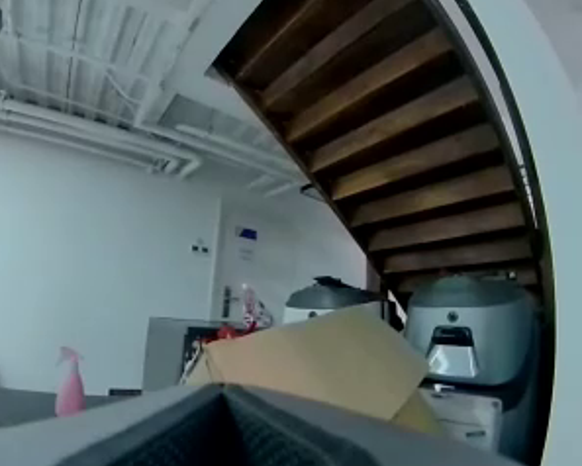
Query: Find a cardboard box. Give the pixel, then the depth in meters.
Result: column 312, row 359, 0.52 meters
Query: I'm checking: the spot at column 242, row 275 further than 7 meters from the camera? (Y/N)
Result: N
